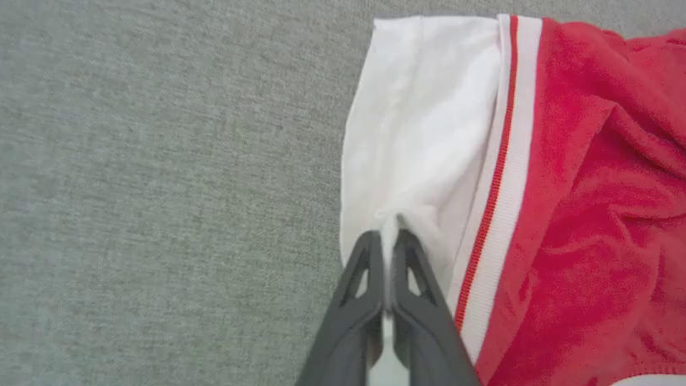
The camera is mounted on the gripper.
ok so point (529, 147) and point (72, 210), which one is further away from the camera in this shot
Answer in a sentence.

Point (529, 147) lies farther out.

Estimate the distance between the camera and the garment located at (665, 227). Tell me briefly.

Around 16.1 cm.

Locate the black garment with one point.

I can't see the black garment here.

